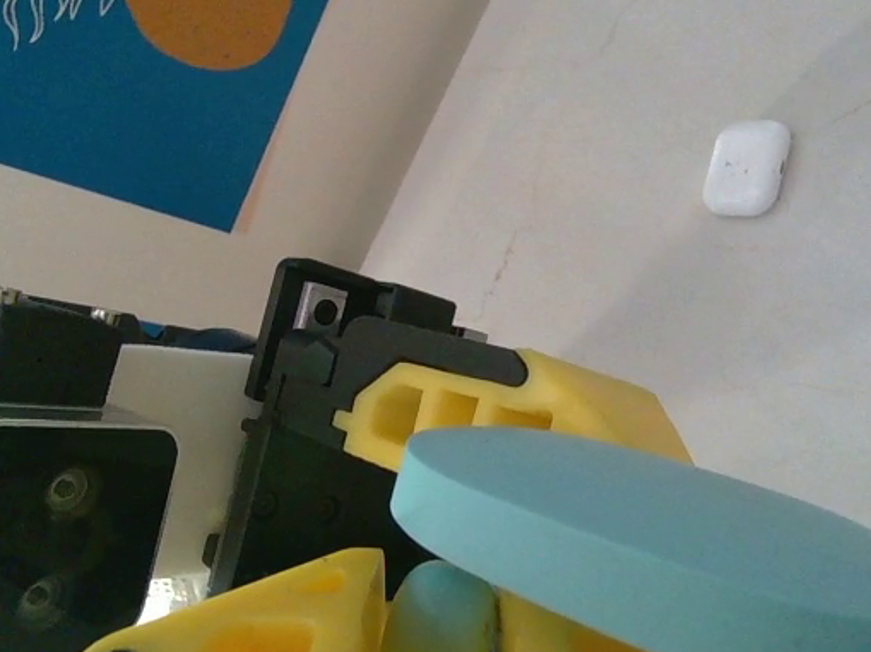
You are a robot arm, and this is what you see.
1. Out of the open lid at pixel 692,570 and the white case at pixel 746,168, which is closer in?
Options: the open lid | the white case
the open lid
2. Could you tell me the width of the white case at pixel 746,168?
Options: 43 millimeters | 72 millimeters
43 millimeters
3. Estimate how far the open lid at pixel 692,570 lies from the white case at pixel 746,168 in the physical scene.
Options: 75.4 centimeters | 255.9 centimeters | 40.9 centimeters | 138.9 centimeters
40.9 centimeters
